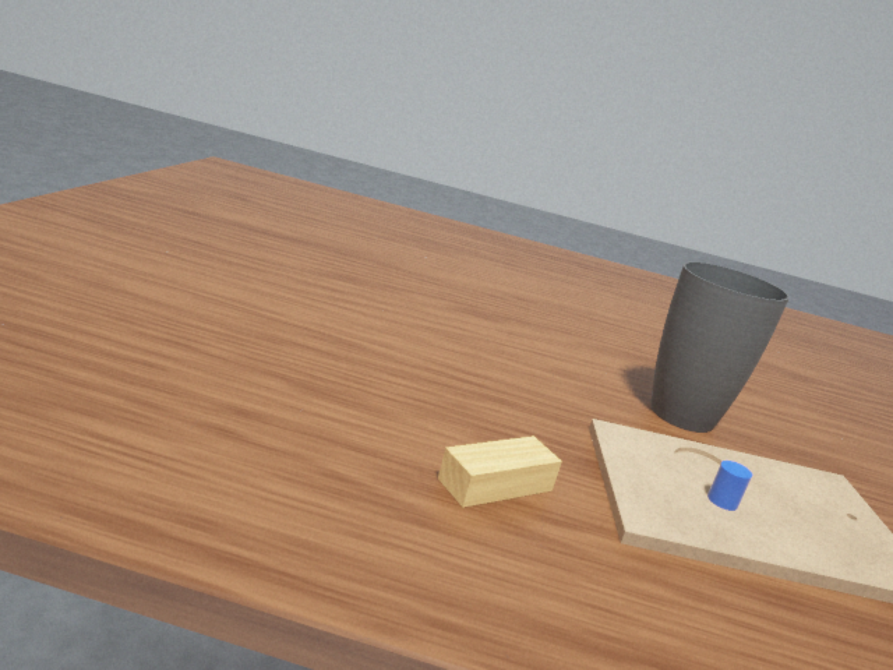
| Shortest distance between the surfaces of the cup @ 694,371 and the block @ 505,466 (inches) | 7 inches |
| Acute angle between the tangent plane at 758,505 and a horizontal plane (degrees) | 0° |
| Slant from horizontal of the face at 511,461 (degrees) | 2° |
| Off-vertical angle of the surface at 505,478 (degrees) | 1° |
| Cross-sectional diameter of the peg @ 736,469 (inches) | 1 inch |
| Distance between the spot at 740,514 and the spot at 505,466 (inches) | 7 inches |
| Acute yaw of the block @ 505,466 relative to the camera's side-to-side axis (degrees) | 31° |
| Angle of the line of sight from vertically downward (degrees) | 69° |
